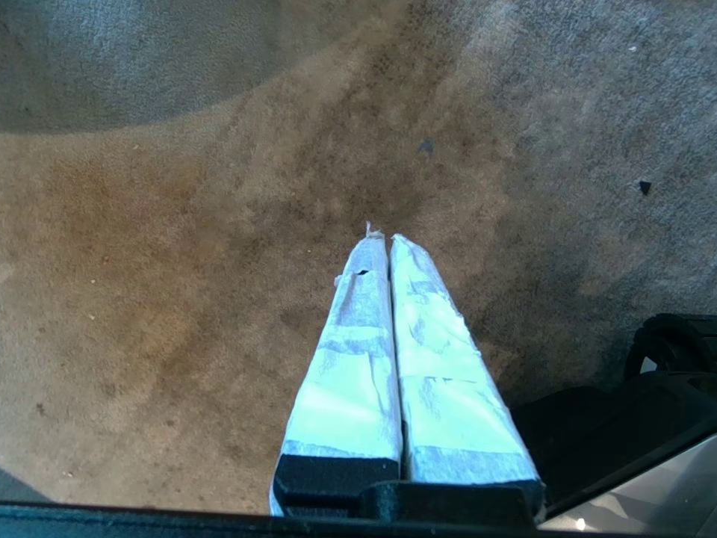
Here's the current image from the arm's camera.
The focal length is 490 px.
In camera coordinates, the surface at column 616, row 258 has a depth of 21.4 in.
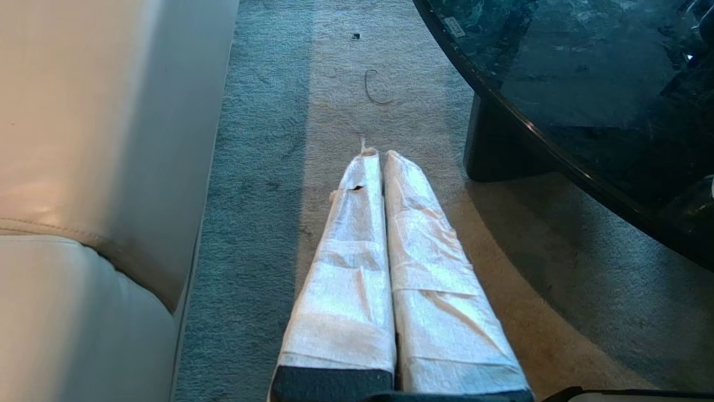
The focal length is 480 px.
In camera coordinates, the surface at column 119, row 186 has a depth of 15.5 in.
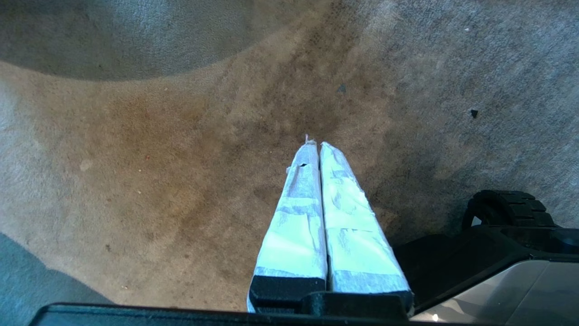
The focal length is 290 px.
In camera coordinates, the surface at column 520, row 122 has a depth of 20.0 in.
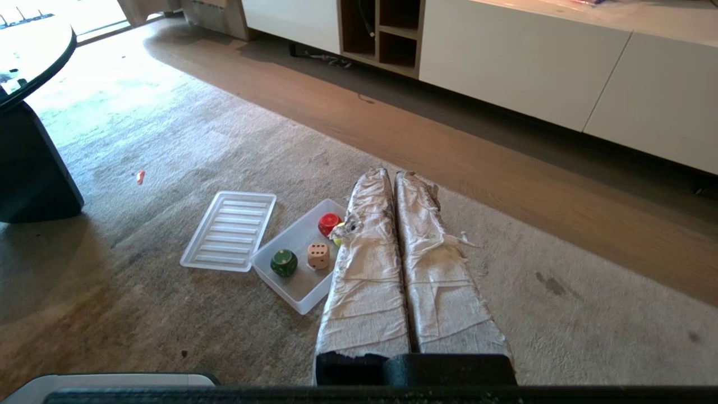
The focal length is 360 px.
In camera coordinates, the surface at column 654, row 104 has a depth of 38.4 in.
